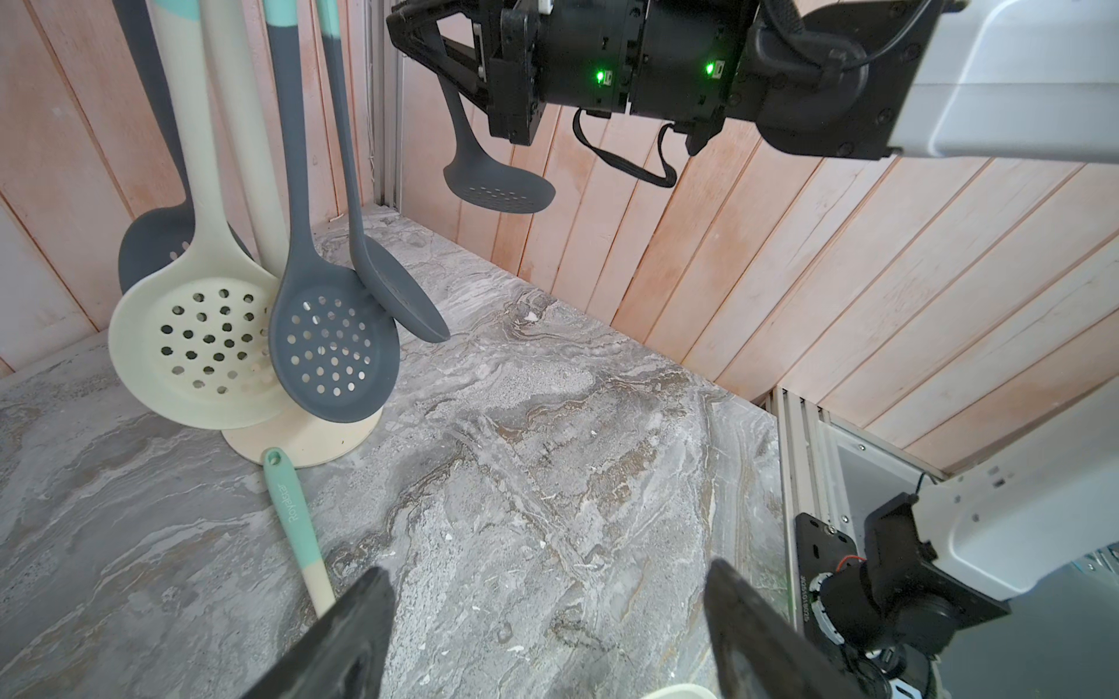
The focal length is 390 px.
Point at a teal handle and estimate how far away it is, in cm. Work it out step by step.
Position in the image: (281, 479)
Opposite edges: (271, 448), (310, 564)
Size in pixels = sqrt((310 - 271)^2 + (564 - 448)^2) = 122 px
Real size: about 10.3 cm
Distance from the camera = focal length * real size / size in pixels = 390 * 10.3 / 122 = 32.9 cm
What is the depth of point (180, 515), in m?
0.298
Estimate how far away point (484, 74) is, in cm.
21.9
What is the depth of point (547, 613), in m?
0.326
